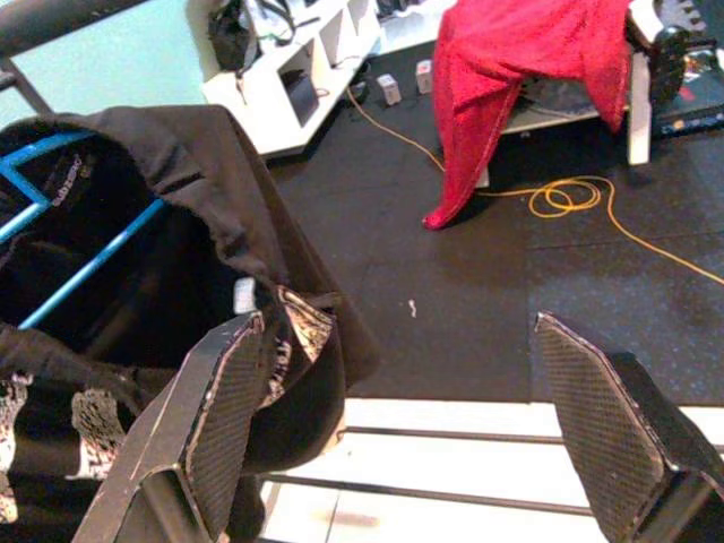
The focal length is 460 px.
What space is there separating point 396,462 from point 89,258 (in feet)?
2.459

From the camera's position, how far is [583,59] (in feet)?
3.361

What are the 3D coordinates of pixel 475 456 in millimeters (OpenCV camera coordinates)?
(212, 353, 855)

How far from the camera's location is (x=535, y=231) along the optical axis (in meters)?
1.252

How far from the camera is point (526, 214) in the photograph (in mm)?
1316

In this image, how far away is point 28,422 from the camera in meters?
0.268

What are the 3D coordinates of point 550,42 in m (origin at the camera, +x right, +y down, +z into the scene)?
(0.437, -0.519, 1.063)

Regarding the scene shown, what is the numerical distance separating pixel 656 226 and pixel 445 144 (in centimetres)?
56.0

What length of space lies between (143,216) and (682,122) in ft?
5.045

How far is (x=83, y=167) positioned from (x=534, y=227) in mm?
1177

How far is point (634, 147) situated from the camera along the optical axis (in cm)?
129.0

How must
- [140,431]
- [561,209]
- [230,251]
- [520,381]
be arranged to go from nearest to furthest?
1. [140,431]
2. [230,251]
3. [520,381]
4. [561,209]

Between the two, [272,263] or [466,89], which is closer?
[272,263]

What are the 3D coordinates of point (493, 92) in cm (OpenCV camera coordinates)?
(31.5, -41.6, 109.6)

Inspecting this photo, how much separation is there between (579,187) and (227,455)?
143.6cm

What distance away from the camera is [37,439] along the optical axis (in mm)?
271

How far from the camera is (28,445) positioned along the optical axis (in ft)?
0.881

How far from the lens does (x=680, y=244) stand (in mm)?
1053

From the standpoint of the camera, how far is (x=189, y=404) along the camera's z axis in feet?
0.252

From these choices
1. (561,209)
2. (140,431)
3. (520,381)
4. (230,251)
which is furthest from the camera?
(561,209)

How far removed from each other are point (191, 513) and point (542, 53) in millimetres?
1204

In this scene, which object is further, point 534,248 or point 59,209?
point 534,248
